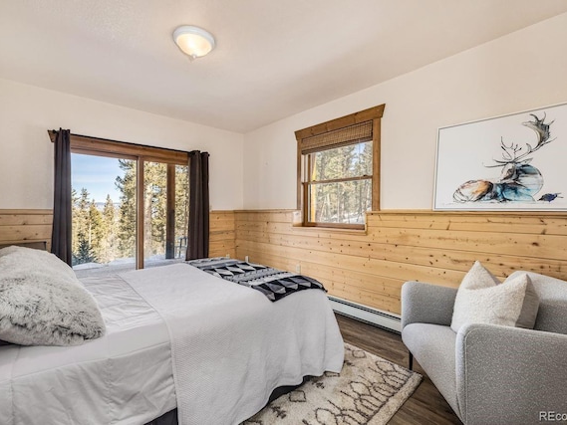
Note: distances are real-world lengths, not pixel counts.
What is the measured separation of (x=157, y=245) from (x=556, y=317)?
4078 millimetres

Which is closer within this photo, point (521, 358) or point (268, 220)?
point (521, 358)

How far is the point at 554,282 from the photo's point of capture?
152cm

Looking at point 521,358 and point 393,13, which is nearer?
point 521,358

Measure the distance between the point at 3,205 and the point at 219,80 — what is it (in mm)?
2644

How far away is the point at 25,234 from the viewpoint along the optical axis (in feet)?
9.71

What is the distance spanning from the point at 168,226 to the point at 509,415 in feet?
13.0

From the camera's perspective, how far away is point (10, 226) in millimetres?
2874

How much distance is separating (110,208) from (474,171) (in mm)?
4087

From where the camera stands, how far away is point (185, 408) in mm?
1277

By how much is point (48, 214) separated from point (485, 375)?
4.14m

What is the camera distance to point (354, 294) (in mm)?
3027

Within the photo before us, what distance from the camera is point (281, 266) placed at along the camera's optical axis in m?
3.92

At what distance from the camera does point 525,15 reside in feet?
6.13

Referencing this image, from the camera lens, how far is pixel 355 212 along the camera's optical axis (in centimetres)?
318

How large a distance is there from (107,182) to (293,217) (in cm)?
250

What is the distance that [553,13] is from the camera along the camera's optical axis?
185 centimetres

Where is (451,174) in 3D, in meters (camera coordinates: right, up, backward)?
(1.49, 0.33, -2.33)

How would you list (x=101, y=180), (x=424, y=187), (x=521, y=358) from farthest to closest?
(x=101, y=180) > (x=424, y=187) > (x=521, y=358)

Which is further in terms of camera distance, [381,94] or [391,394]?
[381,94]

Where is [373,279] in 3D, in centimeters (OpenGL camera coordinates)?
(97, -72, -286)

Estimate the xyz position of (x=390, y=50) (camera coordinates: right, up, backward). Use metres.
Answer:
(0.91, 1.39, -2.27)

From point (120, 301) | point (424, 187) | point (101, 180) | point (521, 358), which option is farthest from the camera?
point (101, 180)
